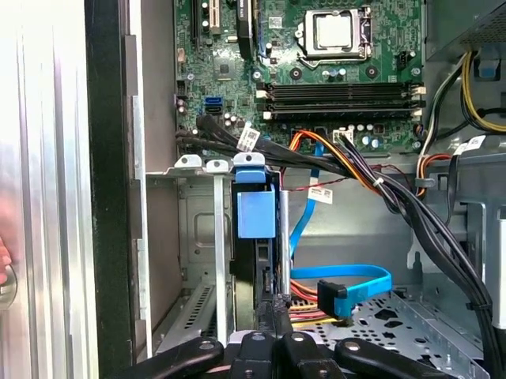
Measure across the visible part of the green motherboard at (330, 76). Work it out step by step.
Actual size ≈ 24.1 cm
Opposite edges: (177, 76), (421, 76)
Size in pixels = 421 - 177 = 244 px
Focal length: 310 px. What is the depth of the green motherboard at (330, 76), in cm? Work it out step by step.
Distance = focal length · actual size / size in pixels = 310 · 24.1 / 244 = 30.6 cm
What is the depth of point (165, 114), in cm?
28.0
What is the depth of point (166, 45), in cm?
29.0
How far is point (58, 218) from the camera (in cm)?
33.9
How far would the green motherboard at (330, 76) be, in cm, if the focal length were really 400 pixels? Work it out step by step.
Distance = focal length · actual size / size in pixels = 400 · 24.1 / 244 = 39.5 cm
